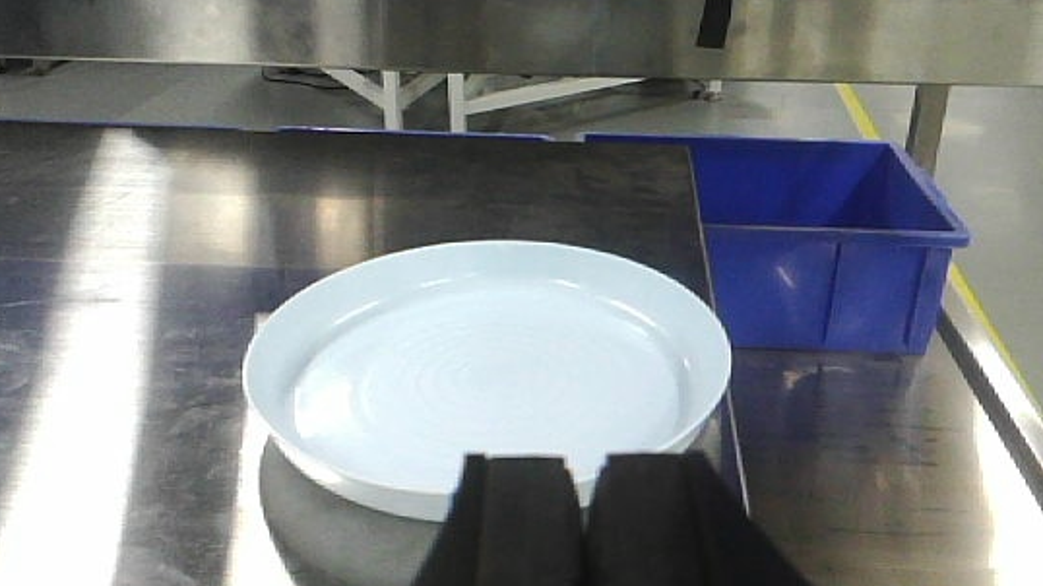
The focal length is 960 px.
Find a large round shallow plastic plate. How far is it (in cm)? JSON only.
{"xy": [421, 359], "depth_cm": 39.3}
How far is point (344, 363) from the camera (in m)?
0.390
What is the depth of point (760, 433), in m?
1.032
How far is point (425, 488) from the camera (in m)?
0.295
